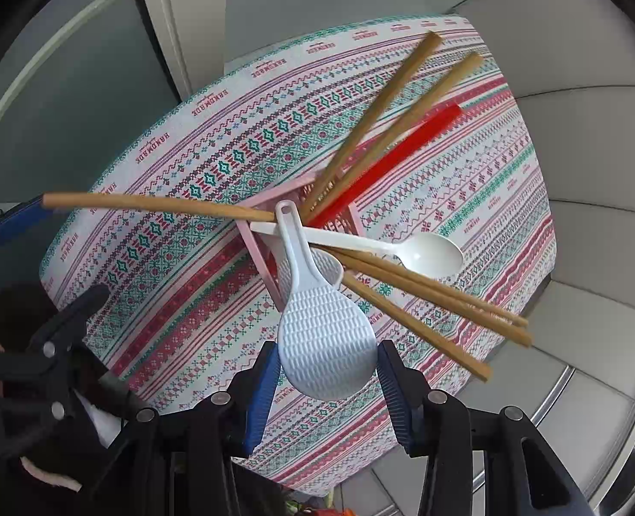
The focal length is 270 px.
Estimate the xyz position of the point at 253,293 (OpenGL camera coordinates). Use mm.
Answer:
(-67, -37, -271)

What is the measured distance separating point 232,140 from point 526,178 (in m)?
0.525

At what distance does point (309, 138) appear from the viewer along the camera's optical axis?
258 millimetres

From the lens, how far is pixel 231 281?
261 millimetres

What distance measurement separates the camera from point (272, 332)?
0.284m

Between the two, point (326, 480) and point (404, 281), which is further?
point (326, 480)

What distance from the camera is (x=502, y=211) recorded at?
1.247ft

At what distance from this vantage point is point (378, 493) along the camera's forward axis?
23.00 inches

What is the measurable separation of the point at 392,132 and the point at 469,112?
0.320 metres

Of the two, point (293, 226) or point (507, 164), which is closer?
point (293, 226)

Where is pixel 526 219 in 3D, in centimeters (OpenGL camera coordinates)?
(41.7, 8.9, -40.8)

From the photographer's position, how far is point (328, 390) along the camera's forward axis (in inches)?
4.56

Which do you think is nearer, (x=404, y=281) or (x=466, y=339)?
(x=404, y=281)

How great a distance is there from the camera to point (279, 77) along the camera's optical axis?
23.4cm

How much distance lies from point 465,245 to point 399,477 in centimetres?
76.9

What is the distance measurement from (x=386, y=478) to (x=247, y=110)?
1.000 meters

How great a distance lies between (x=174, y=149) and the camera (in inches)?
8.56
